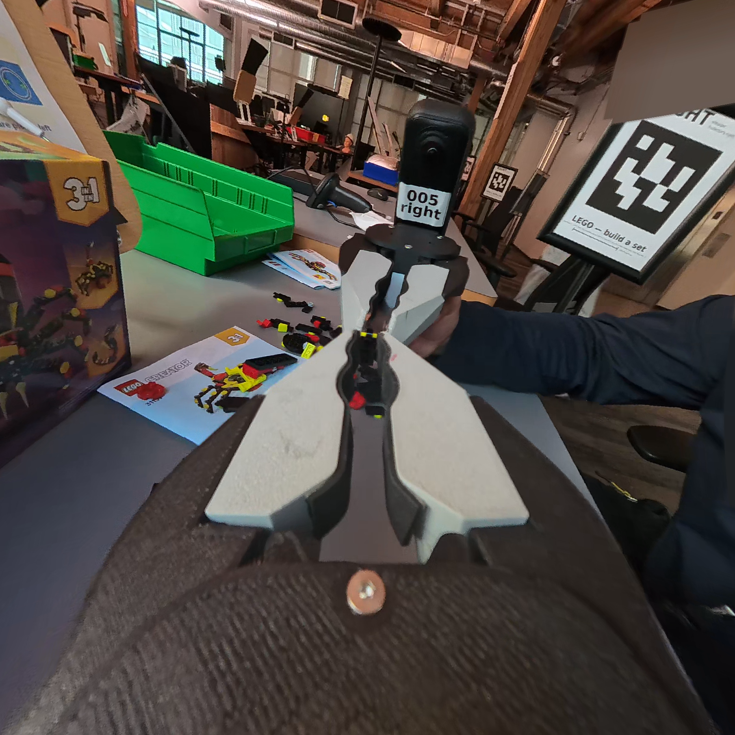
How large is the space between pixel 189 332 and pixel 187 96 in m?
0.781

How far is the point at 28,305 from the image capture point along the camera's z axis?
157 mm

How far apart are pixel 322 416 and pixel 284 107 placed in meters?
4.432

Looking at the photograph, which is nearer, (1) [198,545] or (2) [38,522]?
(1) [198,545]

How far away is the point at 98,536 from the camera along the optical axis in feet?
0.513

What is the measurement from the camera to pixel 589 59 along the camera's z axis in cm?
488.8

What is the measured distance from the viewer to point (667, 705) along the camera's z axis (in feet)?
0.137

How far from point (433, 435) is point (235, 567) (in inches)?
1.96

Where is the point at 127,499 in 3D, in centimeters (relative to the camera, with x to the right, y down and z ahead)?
(-12.6, 7.0, 17.3)

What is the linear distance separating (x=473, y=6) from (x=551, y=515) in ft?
24.153

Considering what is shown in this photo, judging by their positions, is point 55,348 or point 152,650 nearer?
point 152,650

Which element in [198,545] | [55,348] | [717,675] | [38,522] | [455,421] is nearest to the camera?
[198,545]

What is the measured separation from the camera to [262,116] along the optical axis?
3.420 metres

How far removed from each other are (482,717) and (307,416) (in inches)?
2.52

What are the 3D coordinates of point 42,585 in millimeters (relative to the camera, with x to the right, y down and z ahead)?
(-134, 90, 137)

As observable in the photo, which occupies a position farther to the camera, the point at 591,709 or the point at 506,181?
the point at 506,181

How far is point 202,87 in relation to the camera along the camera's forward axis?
3097mm

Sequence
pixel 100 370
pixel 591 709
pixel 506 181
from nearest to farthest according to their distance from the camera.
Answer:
pixel 591 709 → pixel 100 370 → pixel 506 181

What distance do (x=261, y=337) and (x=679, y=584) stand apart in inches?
18.33

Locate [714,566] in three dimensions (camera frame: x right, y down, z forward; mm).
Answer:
(301, 174, 284)

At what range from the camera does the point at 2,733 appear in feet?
0.349

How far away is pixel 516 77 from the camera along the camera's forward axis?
2931 millimetres

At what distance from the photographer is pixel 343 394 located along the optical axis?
103mm
